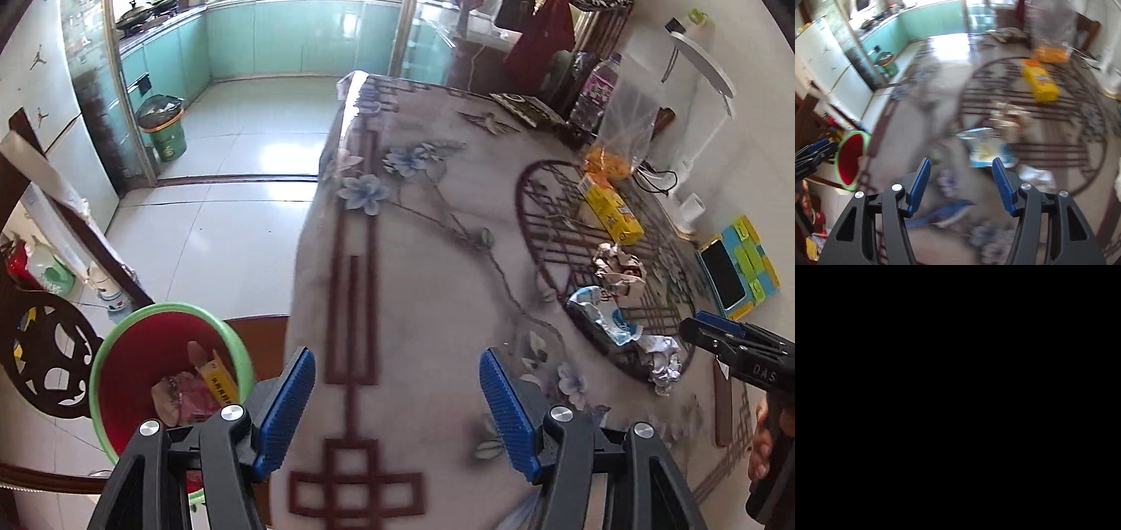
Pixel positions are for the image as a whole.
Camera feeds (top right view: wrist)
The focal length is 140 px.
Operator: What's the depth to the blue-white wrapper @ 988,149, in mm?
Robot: 243 mm.
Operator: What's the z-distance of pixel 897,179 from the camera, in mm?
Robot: 257 mm.
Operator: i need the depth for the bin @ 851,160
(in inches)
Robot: 19.4 in.
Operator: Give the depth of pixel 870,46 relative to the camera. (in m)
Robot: 1.371 m.
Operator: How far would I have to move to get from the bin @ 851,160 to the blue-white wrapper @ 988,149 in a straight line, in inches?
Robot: 24.7 in.
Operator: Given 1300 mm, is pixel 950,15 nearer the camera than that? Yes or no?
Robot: No.
